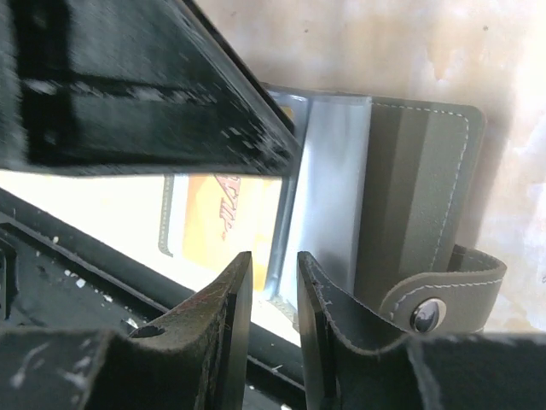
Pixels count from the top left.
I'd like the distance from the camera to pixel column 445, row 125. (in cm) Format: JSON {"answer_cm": 11.0}
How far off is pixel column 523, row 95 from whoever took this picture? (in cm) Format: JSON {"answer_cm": 12.1}
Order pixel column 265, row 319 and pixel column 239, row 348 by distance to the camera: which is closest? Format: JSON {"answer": "pixel column 239, row 348"}
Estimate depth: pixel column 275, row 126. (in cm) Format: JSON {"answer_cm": 11.5}
